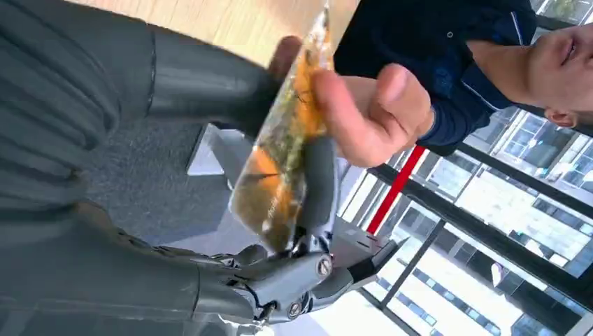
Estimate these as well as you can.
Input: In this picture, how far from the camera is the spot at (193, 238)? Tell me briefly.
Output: I'd say 2.04 meters.
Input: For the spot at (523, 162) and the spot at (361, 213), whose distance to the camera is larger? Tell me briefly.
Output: the spot at (361, 213)
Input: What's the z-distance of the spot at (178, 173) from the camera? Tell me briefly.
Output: Depth: 1.57 meters.
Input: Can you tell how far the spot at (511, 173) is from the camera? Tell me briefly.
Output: It's about 3.06 meters away.
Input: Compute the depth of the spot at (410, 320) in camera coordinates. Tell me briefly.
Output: About 3.60 meters.
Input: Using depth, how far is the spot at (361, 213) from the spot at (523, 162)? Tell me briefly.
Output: Just about 1.84 meters.
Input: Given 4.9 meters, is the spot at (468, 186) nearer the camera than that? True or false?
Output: True.
